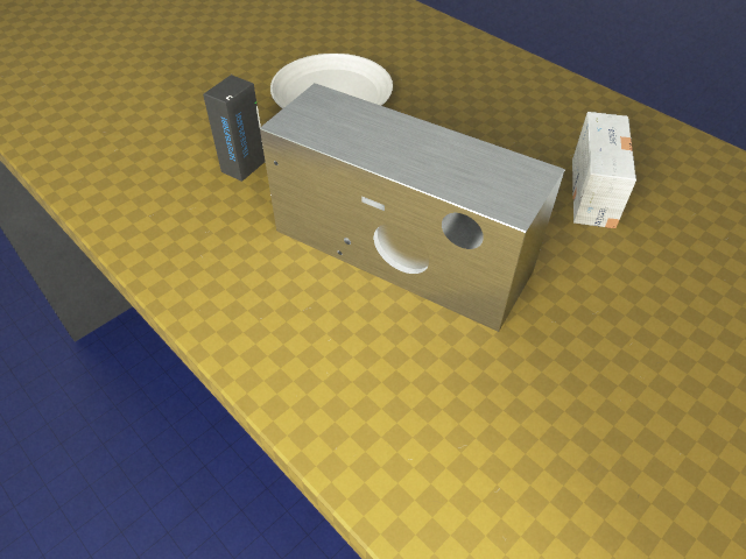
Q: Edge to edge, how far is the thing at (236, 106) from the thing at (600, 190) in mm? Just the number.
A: 293
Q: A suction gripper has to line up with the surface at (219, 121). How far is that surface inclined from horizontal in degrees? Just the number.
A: 90
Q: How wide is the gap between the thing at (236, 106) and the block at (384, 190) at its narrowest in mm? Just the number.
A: 66
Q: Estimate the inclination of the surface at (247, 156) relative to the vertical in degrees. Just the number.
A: 0
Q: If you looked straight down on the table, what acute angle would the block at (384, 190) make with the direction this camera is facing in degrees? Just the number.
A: 59
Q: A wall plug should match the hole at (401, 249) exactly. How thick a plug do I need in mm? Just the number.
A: 48
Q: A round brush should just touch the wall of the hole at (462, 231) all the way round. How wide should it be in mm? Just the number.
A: 31
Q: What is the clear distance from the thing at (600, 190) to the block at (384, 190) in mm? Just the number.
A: 73
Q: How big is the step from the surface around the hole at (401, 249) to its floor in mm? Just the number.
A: 6
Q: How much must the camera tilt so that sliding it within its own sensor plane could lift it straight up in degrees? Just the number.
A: 49
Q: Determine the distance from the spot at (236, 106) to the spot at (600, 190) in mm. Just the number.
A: 316
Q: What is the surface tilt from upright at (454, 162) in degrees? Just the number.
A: 90
